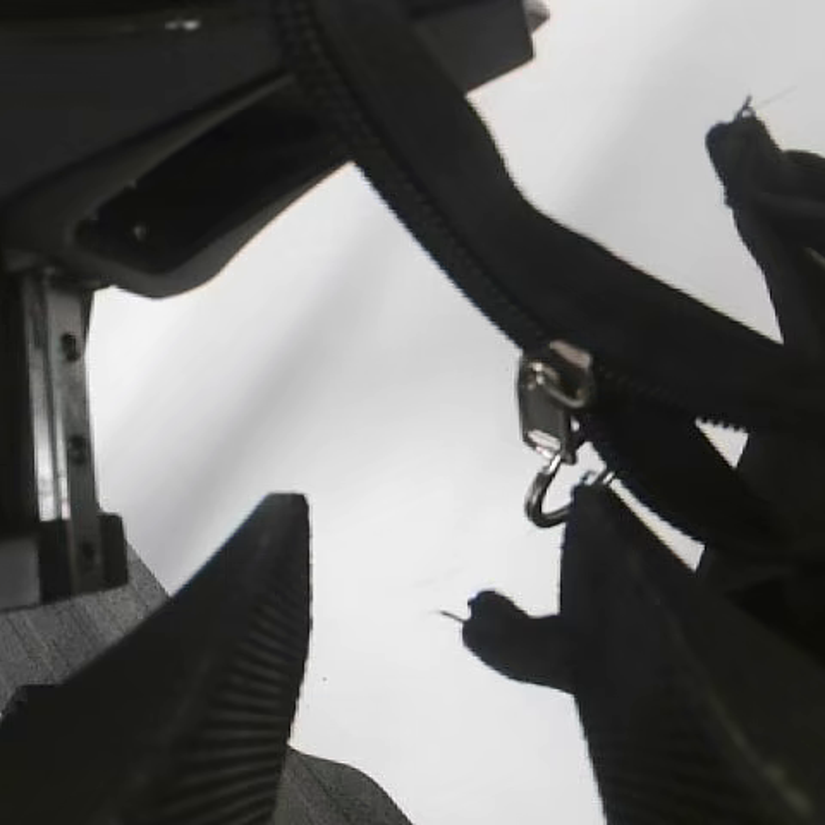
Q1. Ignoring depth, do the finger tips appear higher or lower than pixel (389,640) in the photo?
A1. higher

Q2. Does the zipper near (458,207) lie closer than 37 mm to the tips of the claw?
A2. no

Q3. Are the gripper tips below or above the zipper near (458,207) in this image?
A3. below

